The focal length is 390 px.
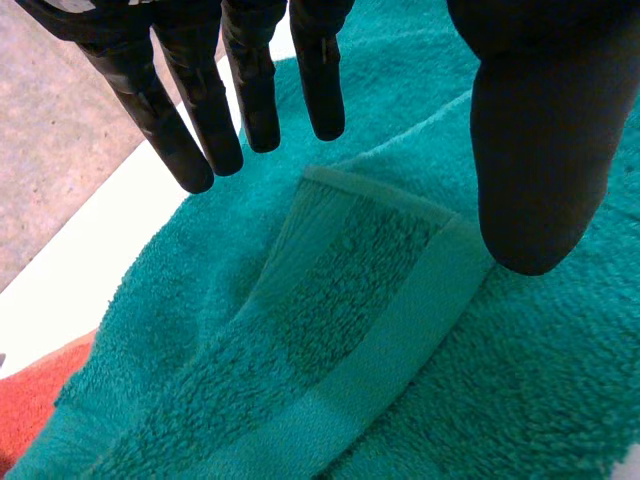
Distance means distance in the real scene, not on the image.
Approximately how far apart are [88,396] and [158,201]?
218 millimetres

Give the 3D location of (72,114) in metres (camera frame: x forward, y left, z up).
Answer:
(0.483, 0.309, 0.160)

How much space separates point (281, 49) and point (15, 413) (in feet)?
1.276

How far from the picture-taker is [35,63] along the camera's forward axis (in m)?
0.452

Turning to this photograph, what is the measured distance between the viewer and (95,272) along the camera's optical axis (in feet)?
1.079

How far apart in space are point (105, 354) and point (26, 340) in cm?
21.0

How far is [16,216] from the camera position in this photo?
46.6 centimetres

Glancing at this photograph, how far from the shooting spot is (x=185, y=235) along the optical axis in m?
0.215

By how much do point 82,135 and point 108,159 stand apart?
40mm

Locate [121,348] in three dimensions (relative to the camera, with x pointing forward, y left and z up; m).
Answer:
(0.172, 0.088, -0.046)

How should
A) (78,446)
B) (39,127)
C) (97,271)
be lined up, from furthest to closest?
(39,127), (97,271), (78,446)

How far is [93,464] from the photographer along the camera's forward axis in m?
0.140

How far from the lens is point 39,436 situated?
6.20 inches

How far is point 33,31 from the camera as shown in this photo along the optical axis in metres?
0.446

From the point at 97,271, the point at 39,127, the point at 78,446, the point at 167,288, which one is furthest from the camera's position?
the point at 39,127

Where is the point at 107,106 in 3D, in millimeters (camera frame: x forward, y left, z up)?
(507, 278, 178)

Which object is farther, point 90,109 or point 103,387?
point 90,109

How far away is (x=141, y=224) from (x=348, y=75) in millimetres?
216

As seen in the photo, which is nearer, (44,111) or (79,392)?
(79,392)

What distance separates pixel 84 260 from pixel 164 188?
4.04 inches

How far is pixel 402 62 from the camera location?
226mm

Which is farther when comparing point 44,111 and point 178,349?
point 44,111

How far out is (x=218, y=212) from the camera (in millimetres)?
224
